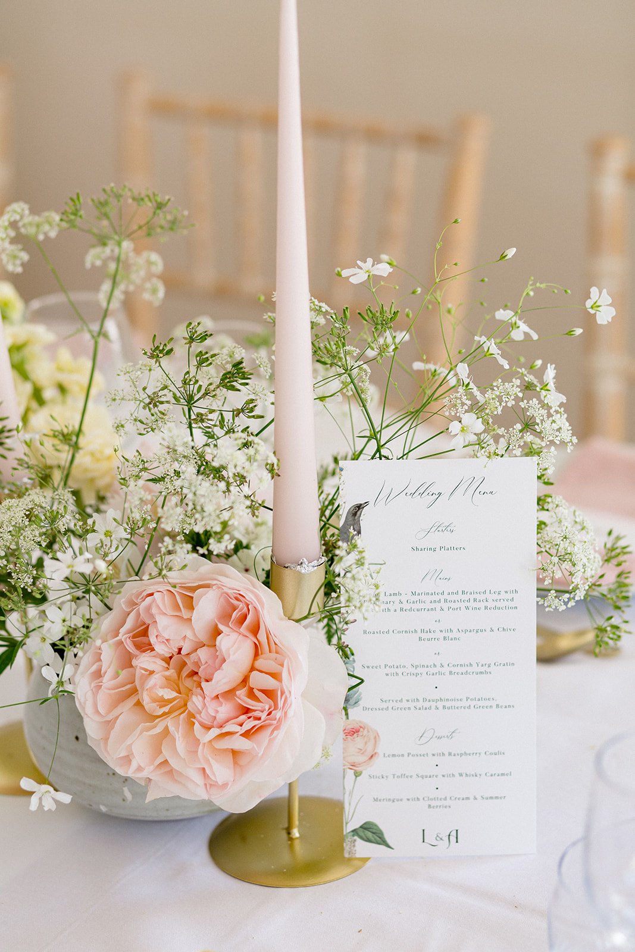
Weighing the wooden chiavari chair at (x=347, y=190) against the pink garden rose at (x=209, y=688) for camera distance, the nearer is the pink garden rose.
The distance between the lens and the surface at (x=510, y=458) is 68.3 centimetres.
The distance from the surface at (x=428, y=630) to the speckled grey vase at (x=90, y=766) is 17.7 centimetres.
